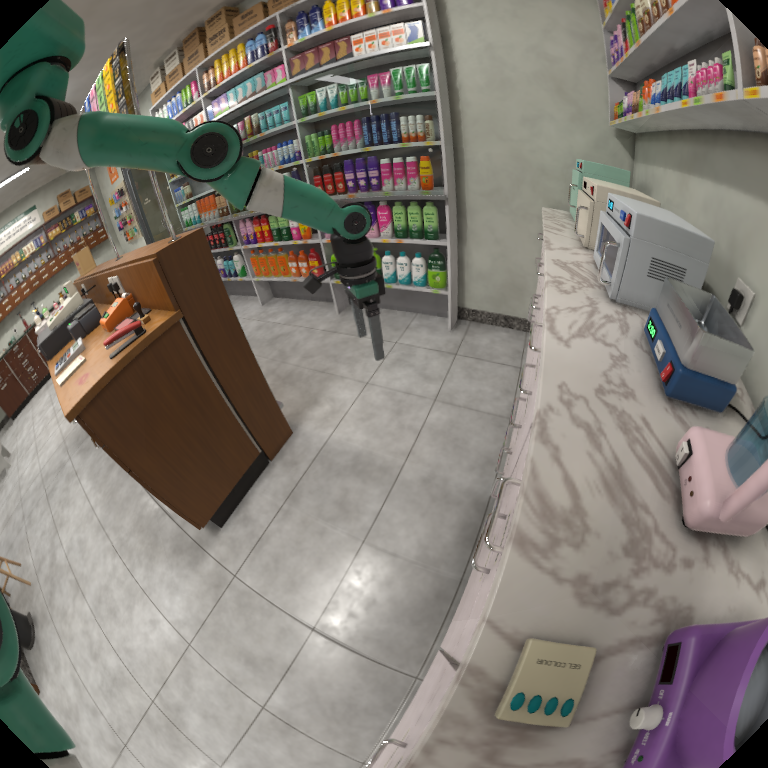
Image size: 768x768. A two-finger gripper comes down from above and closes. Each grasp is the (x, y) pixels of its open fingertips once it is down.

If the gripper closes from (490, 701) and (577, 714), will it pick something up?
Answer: Yes

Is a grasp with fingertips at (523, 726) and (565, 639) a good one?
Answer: Yes

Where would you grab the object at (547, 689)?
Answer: [[500, 675], [589, 687]]

